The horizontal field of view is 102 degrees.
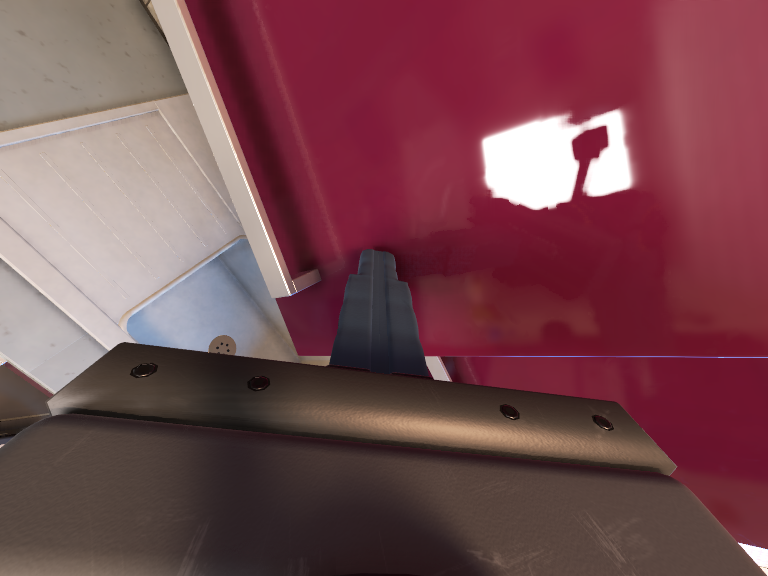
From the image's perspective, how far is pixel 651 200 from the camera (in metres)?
0.132

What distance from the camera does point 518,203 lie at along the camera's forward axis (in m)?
0.157

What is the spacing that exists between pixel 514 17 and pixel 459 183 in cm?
7.0

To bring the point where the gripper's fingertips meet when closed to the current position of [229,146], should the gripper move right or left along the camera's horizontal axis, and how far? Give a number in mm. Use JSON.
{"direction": "left", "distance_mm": 91}

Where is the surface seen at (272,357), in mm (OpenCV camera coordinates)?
(-359, 224, 1008)

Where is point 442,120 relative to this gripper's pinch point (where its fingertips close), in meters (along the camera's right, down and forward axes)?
(0.036, -0.073, -0.047)

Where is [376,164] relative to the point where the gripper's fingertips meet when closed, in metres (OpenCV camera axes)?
(0.001, -0.061, -0.020)

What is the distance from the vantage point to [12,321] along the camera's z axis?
0.467m

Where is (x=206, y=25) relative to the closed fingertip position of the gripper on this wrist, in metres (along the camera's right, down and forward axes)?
(-0.116, -0.166, 0.007)

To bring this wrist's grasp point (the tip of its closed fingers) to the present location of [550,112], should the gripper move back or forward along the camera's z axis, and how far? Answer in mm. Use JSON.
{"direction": "back", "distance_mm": 70}

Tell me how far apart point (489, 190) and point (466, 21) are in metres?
0.075

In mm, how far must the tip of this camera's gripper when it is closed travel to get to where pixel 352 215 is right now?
38

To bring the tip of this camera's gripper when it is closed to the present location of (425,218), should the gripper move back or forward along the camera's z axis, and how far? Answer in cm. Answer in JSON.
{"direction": "back", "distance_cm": 2.3}

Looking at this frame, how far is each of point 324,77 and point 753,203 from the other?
20.8cm

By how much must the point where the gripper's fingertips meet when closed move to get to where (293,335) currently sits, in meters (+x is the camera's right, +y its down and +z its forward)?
(-0.078, 0.058, 0.082)

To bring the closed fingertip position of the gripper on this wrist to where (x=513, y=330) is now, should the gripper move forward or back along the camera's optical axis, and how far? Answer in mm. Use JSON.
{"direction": "back", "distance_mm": 26}

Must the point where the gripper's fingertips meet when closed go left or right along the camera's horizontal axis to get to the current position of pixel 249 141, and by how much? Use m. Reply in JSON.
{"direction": "left", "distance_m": 0.094}

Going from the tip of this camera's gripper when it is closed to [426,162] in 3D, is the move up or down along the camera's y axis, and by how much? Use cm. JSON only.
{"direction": "up", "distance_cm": 5.6}

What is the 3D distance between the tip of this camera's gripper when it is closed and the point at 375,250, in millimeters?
12

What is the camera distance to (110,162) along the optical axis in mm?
584
